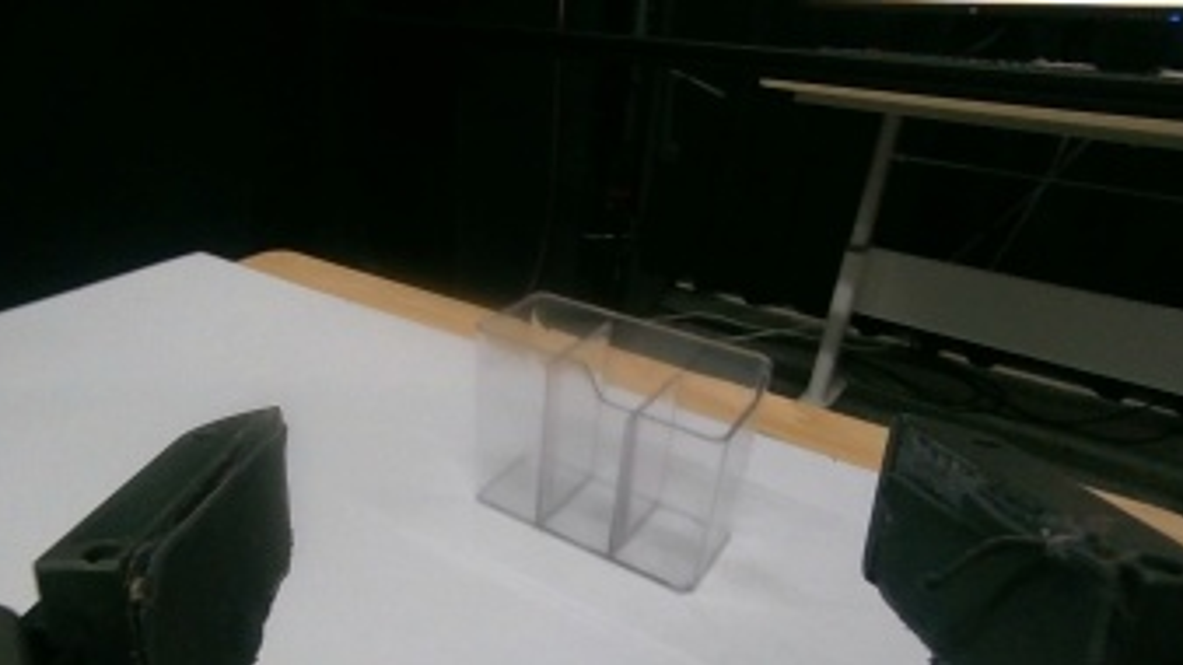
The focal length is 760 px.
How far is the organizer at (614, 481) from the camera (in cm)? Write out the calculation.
True size ≈ 11.5 cm
Opposite edges: (573, 541), (637, 319)
Apparent size = √((637 - 573)² + (541 - 319)²) = 231 px
Distance from the camera = focal length · true size / apparent size = 760 · 11.5 / 231 = 37.8 cm
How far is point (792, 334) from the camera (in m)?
2.097
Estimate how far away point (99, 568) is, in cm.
6.1
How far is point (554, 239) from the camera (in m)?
1.685
